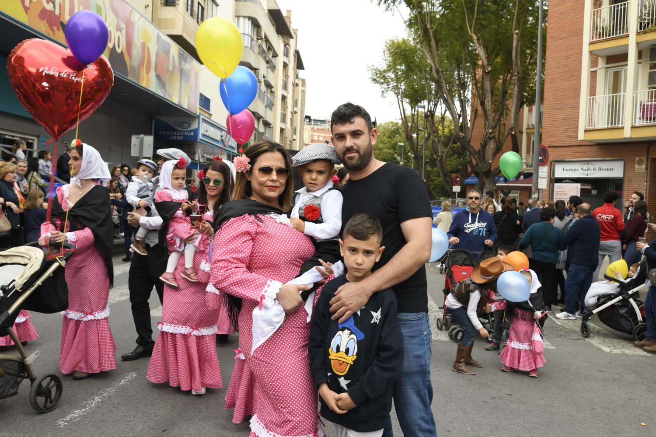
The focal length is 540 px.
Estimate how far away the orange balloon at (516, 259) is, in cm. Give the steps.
Edge pixels: (503, 261), (529, 261)
Actual size ≈ 28.7 cm
Apparent size = 529 - 503 = 26 px
Distance = focal length × actual size / apparent size = 540 × 28.7 / 26 = 596.1 cm
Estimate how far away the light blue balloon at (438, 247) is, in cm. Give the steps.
Edge pixels: (437, 228), (434, 262)
Actual size ≈ 35.6 cm
Apparent size = √((437 - 434)² + (262 - 228)²) = 34 px
Distance = focal length × actual size / apparent size = 540 × 35.6 / 34 = 565.4 cm
